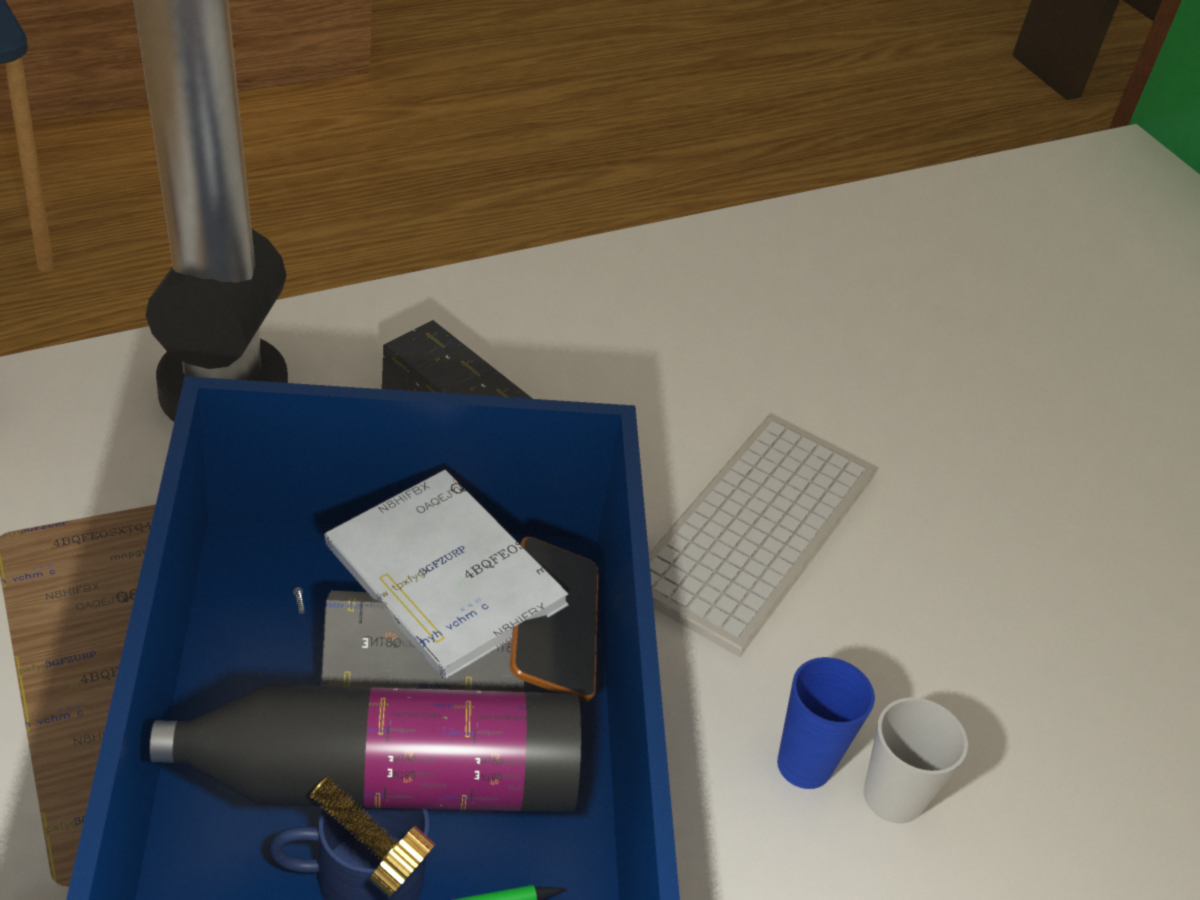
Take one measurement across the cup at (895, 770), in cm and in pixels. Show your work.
Real size ≈ 10.5 cm
Edges: (868, 804), (945, 708)
Apparent size = √((945 − 868)² + (804 − 708)²) = 123 px
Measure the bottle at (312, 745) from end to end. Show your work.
Real size ≈ 31.2 cm
Edges: (151, 741), (580, 754)
Apparent size = √((580 − 151)² + (754 − 741)²) = 429 px
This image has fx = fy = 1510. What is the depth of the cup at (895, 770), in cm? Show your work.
Depth = focal length × real size ÷ apparent size = 1510 × 10.5 ÷ 123 = 128.9 cm
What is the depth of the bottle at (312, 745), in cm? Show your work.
Depth = focal length × real size ÷ apparent size = 1510 × 31.2 ÷ 429 = 109.8 cm
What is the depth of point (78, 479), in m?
1.453
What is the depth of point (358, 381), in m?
1.601
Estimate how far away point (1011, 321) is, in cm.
182.5
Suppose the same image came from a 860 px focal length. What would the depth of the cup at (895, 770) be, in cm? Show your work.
Depth = focal length × real size ÷ apparent size = 860 × 10.5 ÷ 123 = 73.4 cm
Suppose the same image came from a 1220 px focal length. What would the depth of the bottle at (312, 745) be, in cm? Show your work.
Depth = focal length × real size ÷ apparent size = 1220 × 31.2 ÷ 429 = 88.7 cm
